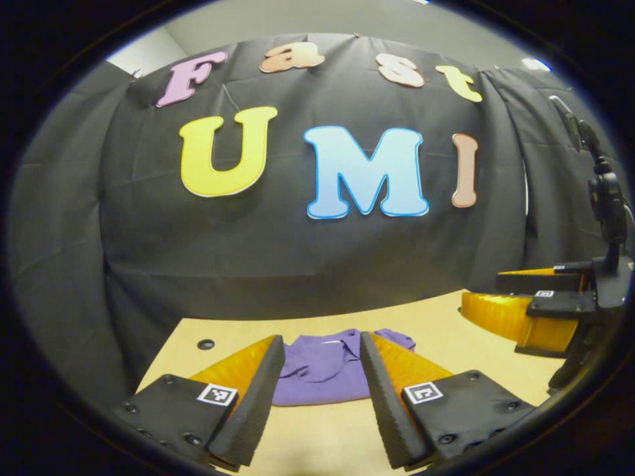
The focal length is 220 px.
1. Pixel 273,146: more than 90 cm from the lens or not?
no
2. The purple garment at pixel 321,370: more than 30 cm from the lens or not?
yes
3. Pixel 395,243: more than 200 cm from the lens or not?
no
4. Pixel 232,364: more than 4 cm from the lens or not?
yes
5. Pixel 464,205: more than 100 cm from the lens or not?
no
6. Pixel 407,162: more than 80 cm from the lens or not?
no
